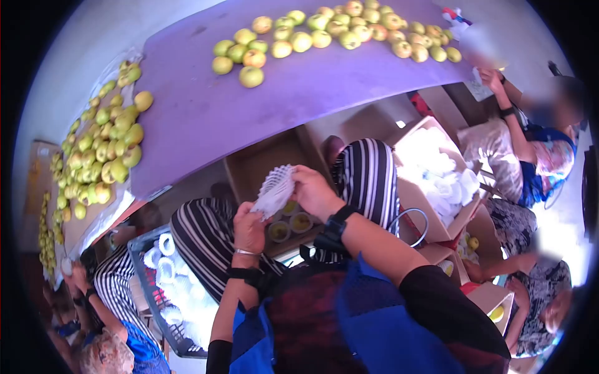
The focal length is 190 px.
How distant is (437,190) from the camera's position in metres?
0.604

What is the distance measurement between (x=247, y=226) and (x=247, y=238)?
23 millimetres

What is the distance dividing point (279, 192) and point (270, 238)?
1.295ft

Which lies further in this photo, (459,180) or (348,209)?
(459,180)

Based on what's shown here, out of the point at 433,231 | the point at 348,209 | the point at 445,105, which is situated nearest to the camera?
the point at 348,209

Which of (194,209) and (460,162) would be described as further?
(460,162)

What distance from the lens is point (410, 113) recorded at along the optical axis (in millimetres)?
879

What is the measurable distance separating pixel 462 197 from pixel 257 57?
83.7cm

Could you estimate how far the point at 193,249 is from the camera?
0.327m

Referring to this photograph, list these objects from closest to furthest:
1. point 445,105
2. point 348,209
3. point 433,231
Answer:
point 348,209, point 433,231, point 445,105

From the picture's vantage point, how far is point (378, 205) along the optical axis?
351 millimetres

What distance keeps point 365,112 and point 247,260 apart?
877 mm

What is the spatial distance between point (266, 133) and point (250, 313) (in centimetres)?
33.6

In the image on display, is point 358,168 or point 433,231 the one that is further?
point 433,231

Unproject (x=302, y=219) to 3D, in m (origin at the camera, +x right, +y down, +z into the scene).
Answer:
(-0.010, 0.098, 0.729)

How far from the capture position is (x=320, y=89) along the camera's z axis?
1.303ft

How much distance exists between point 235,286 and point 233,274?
0.117ft

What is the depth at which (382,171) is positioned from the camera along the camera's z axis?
0.350m

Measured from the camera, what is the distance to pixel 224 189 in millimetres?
716

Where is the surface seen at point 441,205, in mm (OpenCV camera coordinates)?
(523, 46, 603)

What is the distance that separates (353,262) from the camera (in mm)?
264

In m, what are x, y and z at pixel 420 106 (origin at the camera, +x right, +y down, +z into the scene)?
(0.619, -0.466, 0.819)

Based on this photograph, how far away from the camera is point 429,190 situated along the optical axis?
0.635 m
